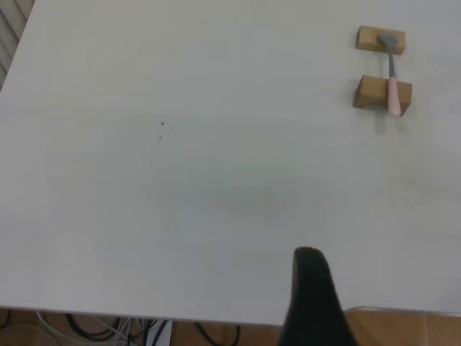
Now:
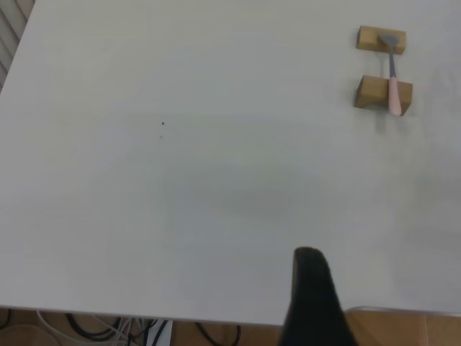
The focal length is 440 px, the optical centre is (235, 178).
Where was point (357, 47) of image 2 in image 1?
[356, 47]
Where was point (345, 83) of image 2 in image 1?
[344, 83]
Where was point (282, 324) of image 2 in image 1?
[281, 324]
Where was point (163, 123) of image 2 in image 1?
[162, 124]
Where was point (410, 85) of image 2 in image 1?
[410, 85]
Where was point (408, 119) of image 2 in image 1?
[408, 119]
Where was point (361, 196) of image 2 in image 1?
[361, 196]
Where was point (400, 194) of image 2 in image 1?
[399, 194]
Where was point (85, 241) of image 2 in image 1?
[84, 241]
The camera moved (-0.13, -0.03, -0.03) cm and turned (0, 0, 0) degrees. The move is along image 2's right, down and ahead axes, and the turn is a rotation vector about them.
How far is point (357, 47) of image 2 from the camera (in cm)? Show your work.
Match in image 1: (356, 47)
Lens distortion: small
Without the rotation = (356, 47) rotated by (0, 0, 0) degrees = (356, 47)
Shift in x = 356 - 357 = -1 px, too small to triangulate
Estimated depth: about 62.0 cm
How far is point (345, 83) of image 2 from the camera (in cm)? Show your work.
Match in image 1: (344, 83)
Lens distortion: small
Without the rotation = (344, 83) rotated by (0, 0, 0) degrees = (344, 83)
Shift in x = 344 - 345 = -1 px, too small to triangulate
Estimated depth: about 59.1 cm
